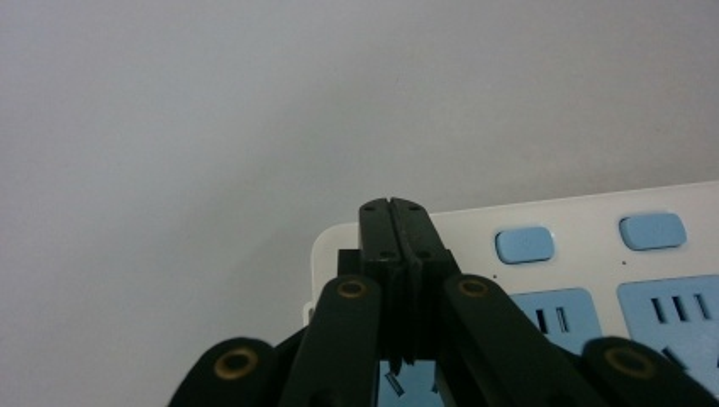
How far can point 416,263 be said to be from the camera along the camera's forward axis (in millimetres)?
77

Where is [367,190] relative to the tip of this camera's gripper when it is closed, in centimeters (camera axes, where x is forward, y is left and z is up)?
(6.0, 0.6, 1.4)

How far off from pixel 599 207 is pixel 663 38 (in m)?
0.124

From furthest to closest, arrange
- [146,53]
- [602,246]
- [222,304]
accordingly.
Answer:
[146,53], [222,304], [602,246]

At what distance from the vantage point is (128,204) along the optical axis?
183mm

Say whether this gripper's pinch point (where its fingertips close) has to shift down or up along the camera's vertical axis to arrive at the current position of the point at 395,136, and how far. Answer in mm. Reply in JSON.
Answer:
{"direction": "up", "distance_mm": 41}

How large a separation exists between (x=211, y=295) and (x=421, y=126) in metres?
0.127

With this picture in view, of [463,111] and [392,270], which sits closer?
[392,270]

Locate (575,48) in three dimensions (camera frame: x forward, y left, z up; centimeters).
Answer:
(19.0, -11.2, 8.1)

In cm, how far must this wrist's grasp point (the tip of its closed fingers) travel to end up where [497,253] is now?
4.3

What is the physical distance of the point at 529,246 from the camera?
0.420ft

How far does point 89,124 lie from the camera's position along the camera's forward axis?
202 mm

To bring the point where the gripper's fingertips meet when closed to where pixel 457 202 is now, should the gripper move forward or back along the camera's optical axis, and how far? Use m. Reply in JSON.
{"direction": "forward", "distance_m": 0.054}

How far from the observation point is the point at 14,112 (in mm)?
210

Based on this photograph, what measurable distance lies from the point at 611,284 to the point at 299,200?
128 mm

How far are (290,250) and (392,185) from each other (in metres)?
0.056

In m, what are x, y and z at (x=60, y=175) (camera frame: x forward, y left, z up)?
(0.193, 0.158, 0.015)

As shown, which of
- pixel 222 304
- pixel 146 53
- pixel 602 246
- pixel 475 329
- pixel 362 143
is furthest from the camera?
pixel 146 53

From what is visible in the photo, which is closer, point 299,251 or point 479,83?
point 299,251

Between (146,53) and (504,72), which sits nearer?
(504,72)

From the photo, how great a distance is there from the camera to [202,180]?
0.602 feet

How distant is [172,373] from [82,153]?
0.128 m

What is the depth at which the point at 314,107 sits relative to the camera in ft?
0.630

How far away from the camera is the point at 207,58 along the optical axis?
210 mm

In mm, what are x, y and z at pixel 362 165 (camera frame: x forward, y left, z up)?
(178, -1, 19)

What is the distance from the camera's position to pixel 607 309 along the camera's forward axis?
12.0cm

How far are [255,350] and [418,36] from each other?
189 millimetres
